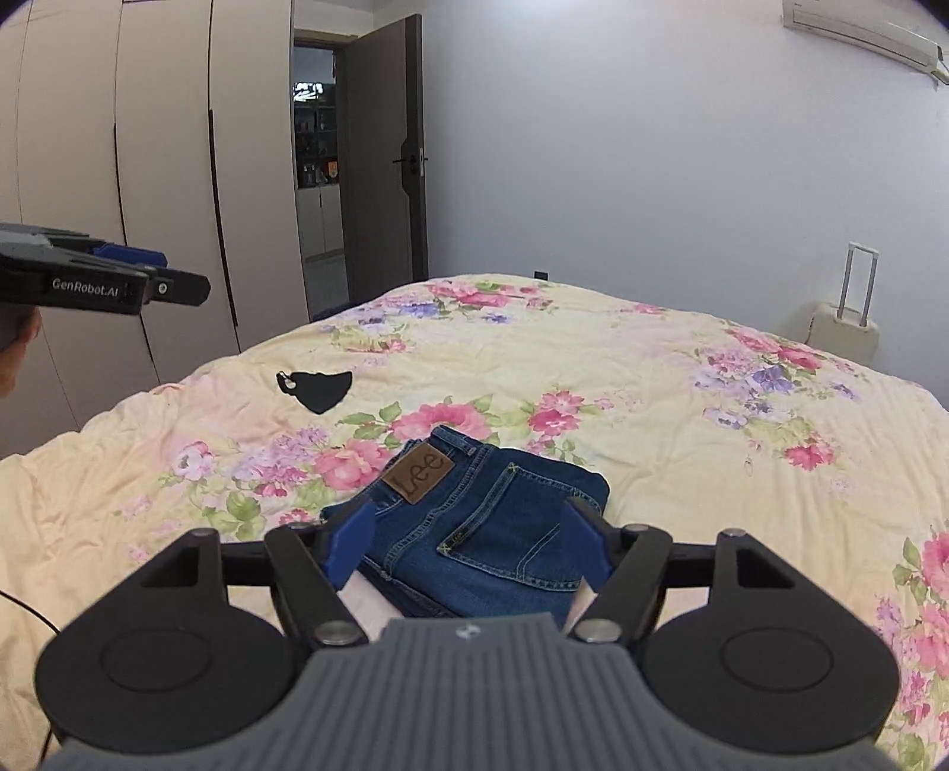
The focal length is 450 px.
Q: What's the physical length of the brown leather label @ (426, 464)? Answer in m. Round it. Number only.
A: 0.07
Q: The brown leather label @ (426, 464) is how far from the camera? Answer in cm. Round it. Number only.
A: 51
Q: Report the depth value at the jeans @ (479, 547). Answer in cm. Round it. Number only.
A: 42
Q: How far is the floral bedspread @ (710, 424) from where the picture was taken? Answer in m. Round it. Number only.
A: 0.64
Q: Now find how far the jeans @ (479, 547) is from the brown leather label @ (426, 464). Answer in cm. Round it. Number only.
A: 13
